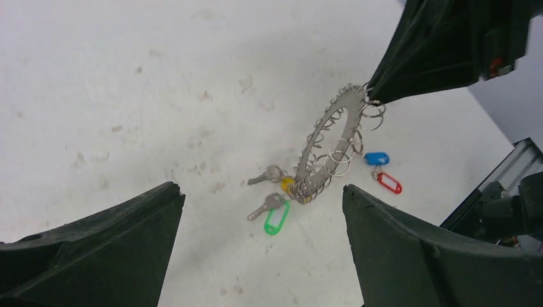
If the blue tag seen at (376, 158) is struck on the side facing away from the small silver key seen at (274, 201), which way does it get knocked from the camera's view, left or right? Answer in JSON. Answer: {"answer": "left"}
If x-coordinates increased from the right edge toward the left edge, would the small silver key seen at (274, 201) have a lower x-coordinate than the blue tag seen at (376, 158)? Answer in JSON. Answer: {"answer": "no"}
If this photo were rotated 180 degrees, which side of the green tag seen at (276, 217) would the red tag seen at (389, 182) be on: left or right? Answer in JSON. Answer: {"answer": "left"}
If the red tag seen at (389, 182) stays put and the green tag seen at (276, 217) is nudged so they separate, which way is the green tag seen at (276, 217) nudged, left or right, as the camera sees it? Answer in JSON. Answer: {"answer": "left"}
